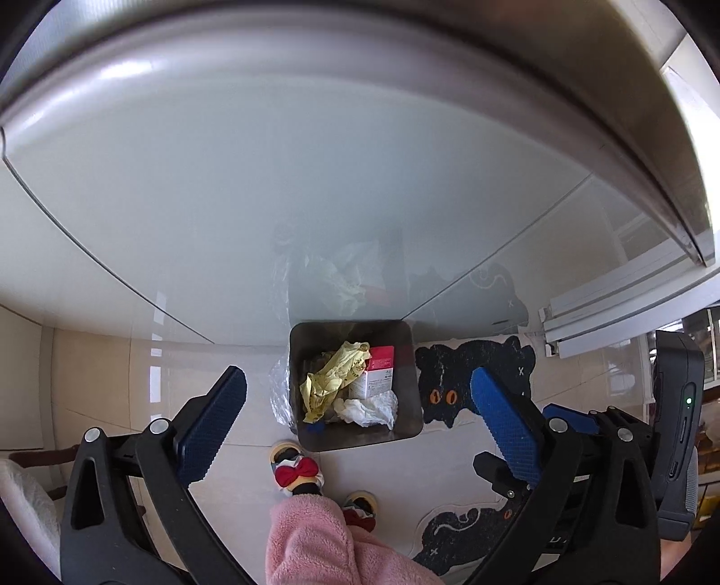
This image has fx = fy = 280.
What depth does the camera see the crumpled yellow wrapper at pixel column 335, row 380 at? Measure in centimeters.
Around 41.6 cm.
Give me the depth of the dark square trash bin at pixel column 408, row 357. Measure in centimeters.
Around 44.7 cm.
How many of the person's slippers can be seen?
Two slippers can be seen.
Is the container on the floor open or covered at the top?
Open at the top
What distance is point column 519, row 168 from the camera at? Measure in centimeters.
Around 12.5 cm.
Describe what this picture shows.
Seen from above through a gripper's jaws, a dark bin holding crumpled wrappers and other trash sits on a tiled floor by pale glossy cabinets, near black cat-shaped mats and a person in pink fuzzy clothing.
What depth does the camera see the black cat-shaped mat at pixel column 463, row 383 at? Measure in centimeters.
Around 82.2 cm.
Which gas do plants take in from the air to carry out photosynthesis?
Carbon dioxide
